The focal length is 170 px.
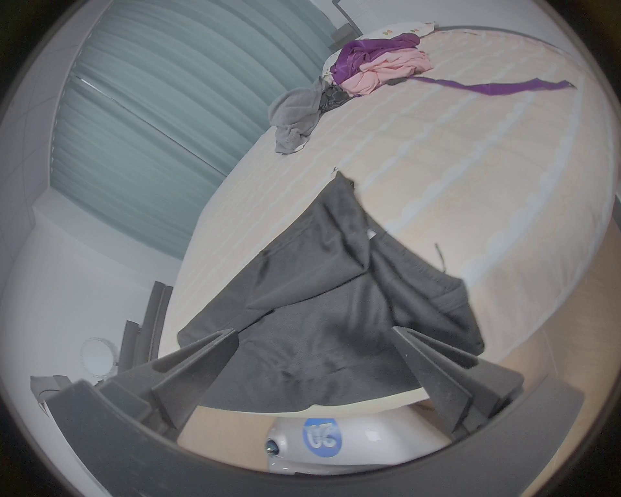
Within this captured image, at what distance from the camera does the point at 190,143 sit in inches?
46.97

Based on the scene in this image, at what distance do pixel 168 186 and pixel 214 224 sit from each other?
1.453 meters

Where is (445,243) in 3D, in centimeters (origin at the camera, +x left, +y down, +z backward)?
(-10.7, -0.4, -11.0)

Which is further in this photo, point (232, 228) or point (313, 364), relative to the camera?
point (232, 228)

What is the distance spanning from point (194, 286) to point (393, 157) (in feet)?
2.199

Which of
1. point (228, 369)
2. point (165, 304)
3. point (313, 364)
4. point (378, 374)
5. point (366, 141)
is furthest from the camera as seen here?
point (165, 304)

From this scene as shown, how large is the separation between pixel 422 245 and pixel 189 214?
2278mm

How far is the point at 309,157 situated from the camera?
332 millimetres

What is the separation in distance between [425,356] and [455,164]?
0.575 feet

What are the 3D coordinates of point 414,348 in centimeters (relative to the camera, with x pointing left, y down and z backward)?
(-4.9, 4.6, -6.3)

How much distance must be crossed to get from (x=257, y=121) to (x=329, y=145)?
140.3cm

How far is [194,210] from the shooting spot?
1.714 m

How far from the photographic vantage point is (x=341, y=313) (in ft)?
0.429

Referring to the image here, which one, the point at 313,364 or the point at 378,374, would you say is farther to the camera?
the point at 313,364

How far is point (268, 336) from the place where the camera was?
0.171m

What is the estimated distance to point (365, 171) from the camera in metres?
0.203

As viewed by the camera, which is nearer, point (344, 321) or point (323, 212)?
point (344, 321)

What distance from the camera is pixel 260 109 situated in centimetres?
115.9

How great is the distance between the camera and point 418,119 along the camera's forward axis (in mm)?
176

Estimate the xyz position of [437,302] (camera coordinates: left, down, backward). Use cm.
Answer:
(-8.6, 3.6, -9.3)

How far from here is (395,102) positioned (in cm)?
22.6

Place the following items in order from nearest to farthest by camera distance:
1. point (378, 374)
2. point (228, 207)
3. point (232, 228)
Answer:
point (378, 374) → point (232, 228) → point (228, 207)

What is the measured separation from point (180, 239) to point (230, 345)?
2583 mm
